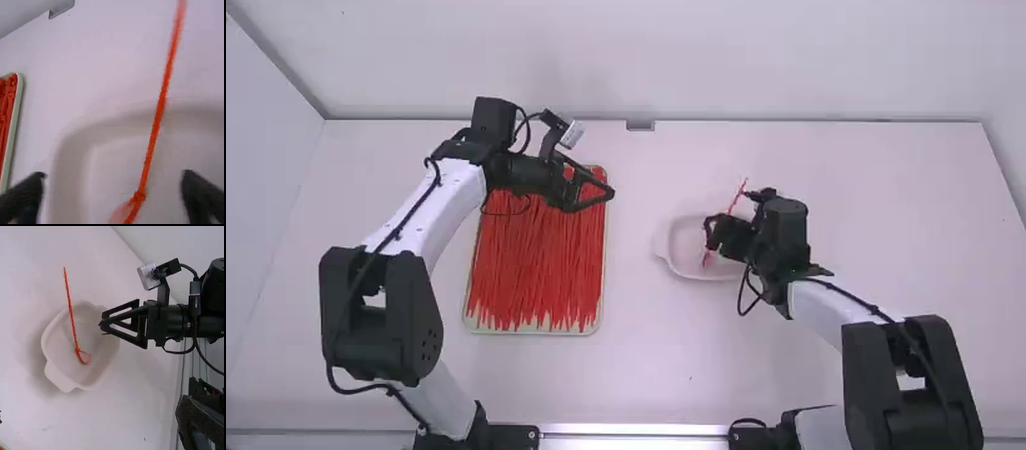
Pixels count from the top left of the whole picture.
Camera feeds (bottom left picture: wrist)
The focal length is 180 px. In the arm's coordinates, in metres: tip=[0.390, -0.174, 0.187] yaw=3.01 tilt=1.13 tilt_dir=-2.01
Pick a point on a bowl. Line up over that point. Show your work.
Bowl: at (57, 380)
Where the gripper would land: (5, 439)
Offset right in the image: about 0.054 m
Offset up in the image: about 0.084 m
Image right, in the arm's axes = (cos(yaw), sin(yaw)) = (cos(3.01), sin(3.01)) = (-0.991, 0.131)
Image up, in the arm's axes = (-sin(yaw), cos(yaw)) = (-0.131, -0.991)
Move = offset right * image right + offset up * image up = 0.054 * (-0.991, 0.131) + 0.084 * (-0.131, -0.991) = (-0.065, -0.076) m
New position = tip + move = (0.390, -0.174) + (-0.065, -0.076) = (0.325, -0.250) m
Distance to move = sqrt((-0.065)^2 + (-0.076)^2) = 0.100 m
Lined up before the move (within 0.02 m)? 0.100 >= 0.02, so no
